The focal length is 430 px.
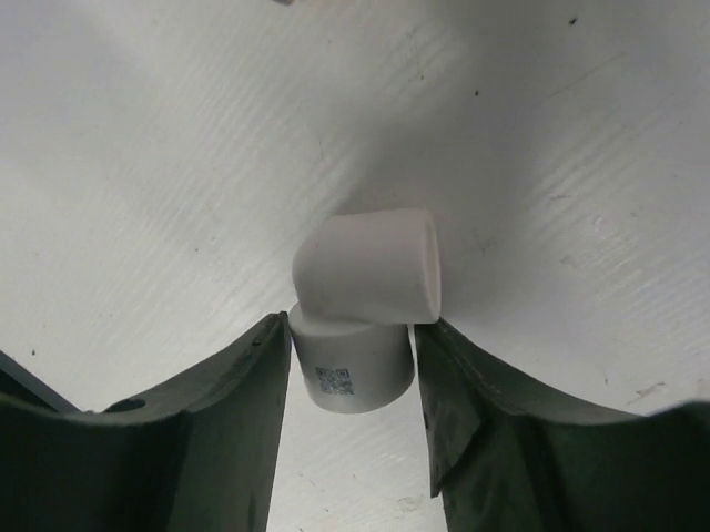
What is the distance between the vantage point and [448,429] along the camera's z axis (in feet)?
0.360

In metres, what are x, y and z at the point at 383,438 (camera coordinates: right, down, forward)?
(0.012, 0.074, 0.192)

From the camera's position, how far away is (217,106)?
0.449ft

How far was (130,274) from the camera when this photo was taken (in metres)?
0.182

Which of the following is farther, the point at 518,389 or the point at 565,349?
the point at 565,349

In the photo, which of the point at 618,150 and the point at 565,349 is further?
the point at 565,349

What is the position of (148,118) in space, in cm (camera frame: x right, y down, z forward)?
(-7.0, -5.2, 14.5)

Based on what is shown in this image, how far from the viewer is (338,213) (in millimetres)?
144

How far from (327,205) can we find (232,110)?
0.042 m

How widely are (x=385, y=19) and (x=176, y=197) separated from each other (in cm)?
9.4

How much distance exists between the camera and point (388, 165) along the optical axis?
5.21 inches

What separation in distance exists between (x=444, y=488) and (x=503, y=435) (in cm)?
5.6

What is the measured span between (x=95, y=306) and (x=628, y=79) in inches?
8.56

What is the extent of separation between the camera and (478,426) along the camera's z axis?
0.084 meters

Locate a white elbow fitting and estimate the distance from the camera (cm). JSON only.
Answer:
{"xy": [366, 267], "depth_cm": 11.7}

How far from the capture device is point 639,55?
0.104 m

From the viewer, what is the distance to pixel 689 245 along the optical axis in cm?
12.2

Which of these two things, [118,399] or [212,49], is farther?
[118,399]
